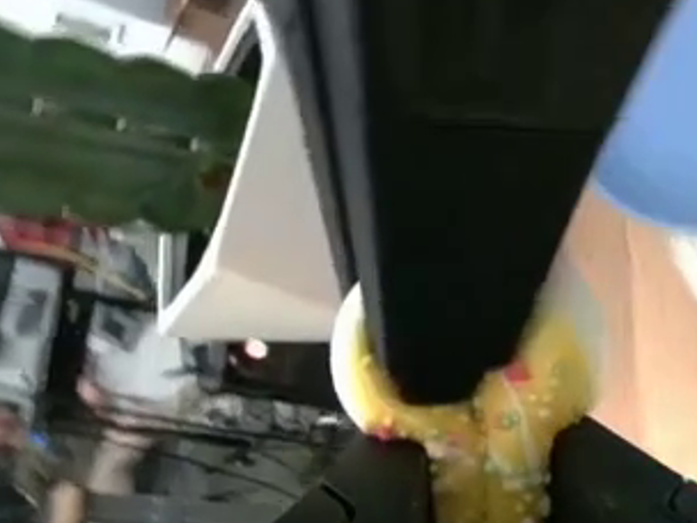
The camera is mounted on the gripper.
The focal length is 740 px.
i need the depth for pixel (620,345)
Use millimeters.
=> 269 mm.
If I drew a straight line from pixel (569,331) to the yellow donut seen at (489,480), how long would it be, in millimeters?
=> 19 mm.
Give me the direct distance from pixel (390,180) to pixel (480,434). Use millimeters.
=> 34 mm.
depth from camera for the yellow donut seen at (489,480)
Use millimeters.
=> 83 mm.
